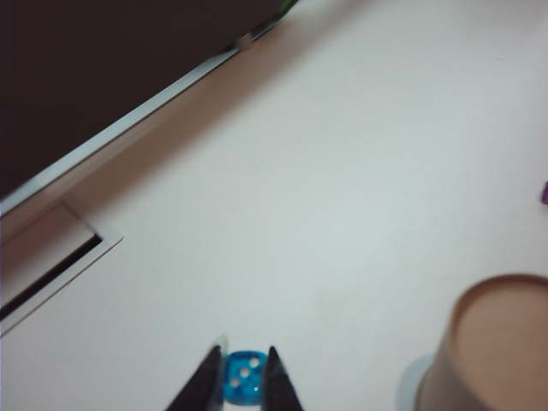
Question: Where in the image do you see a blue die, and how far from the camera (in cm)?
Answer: (244, 376), 10.2 centimetres

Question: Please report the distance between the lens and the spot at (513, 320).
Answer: 12.4 centimetres.

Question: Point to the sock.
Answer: I don't see the sock anywhere in the frame.

